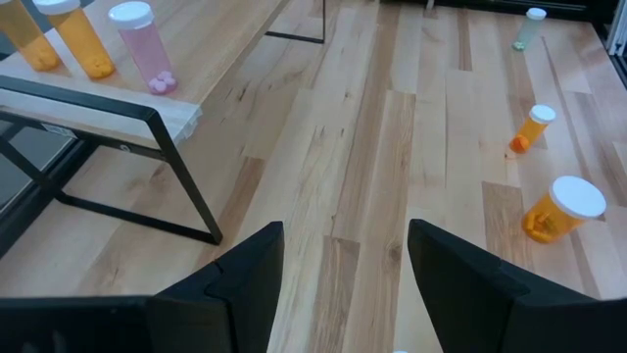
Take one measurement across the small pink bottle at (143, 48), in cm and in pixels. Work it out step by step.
Real span ~ 2.4 cm
Opposite edges: (131, 55), (160, 39)
Apparent span = sqrt((160 - 131)**2 + (55 - 39)**2) = 33 px
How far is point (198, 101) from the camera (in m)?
0.248
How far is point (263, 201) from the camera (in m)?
0.369
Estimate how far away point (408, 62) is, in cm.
53.2
